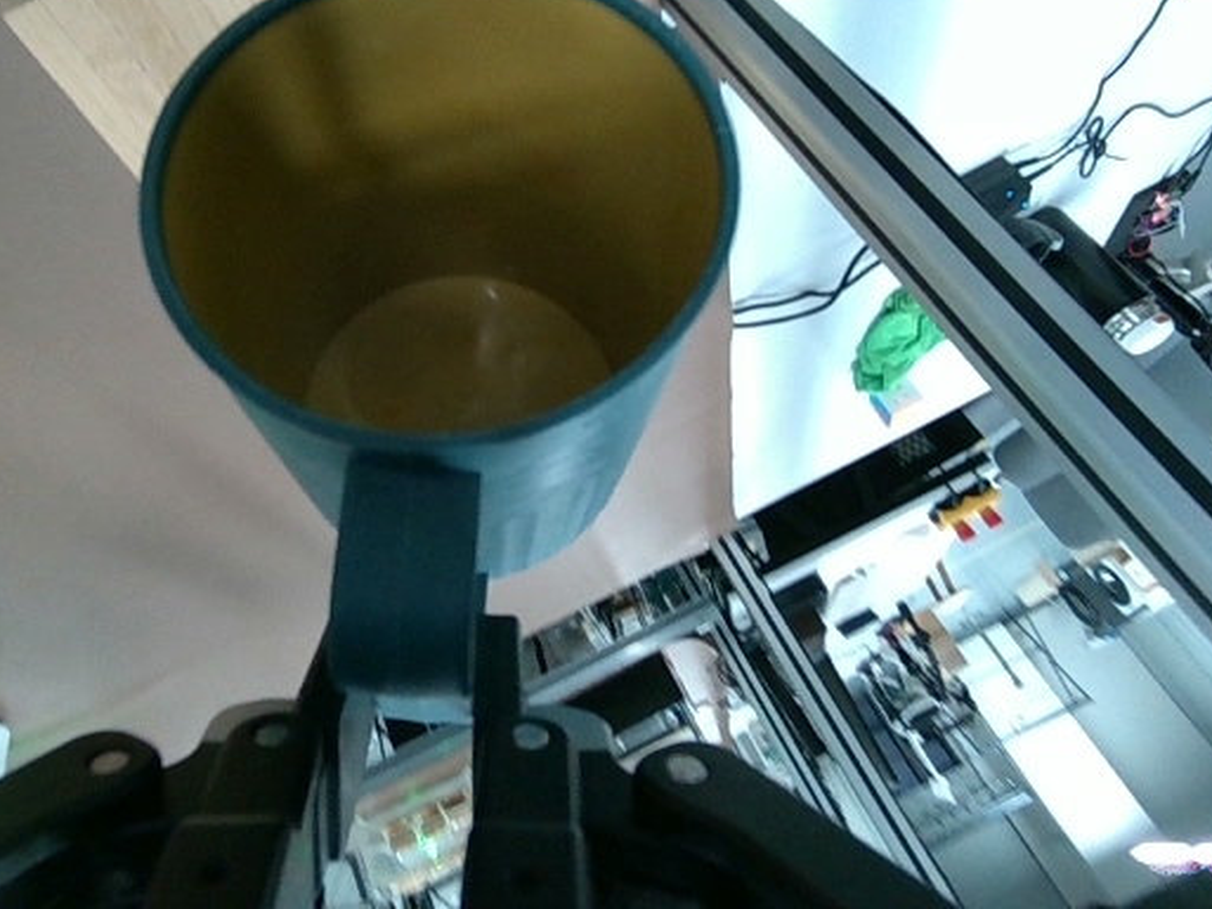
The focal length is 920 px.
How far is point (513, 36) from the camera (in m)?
0.14
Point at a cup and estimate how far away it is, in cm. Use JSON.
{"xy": [438, 182], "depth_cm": 17.2}
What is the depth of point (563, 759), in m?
0.11
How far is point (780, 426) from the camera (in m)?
1.32
